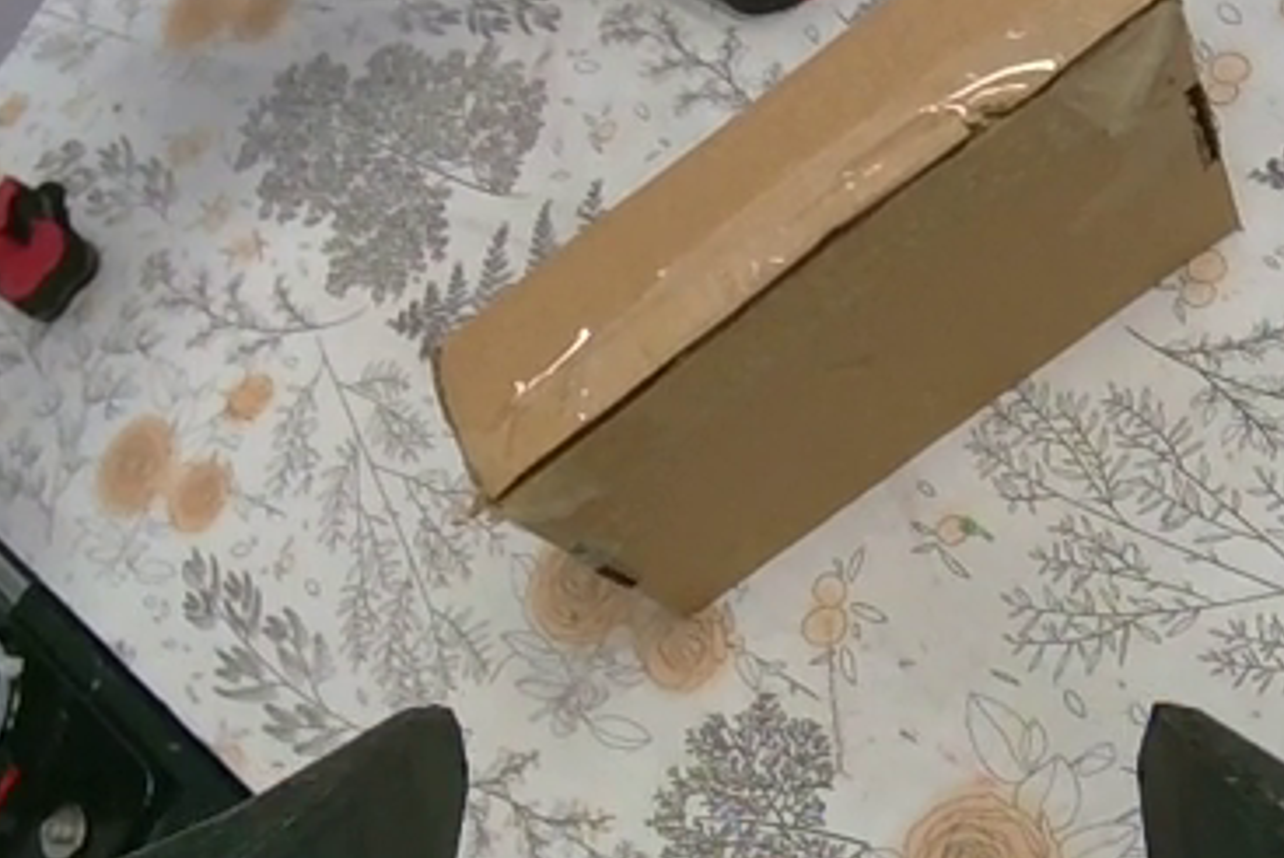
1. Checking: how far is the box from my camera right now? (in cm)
29.0cm
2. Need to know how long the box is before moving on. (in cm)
17.7cm
